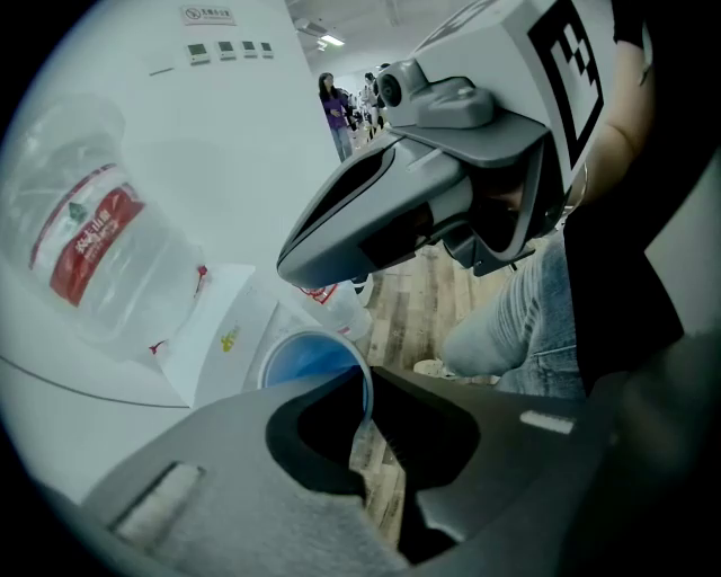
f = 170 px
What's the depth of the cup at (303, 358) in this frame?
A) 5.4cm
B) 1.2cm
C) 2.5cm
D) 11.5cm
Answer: D
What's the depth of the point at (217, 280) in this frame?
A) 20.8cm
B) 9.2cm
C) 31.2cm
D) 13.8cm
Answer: C
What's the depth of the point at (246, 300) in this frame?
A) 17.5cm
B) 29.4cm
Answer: B
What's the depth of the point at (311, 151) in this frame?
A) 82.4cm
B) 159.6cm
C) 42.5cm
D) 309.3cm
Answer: A
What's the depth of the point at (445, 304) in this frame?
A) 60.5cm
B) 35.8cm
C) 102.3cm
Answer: C
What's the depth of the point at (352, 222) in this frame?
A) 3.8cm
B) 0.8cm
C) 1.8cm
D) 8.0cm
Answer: D
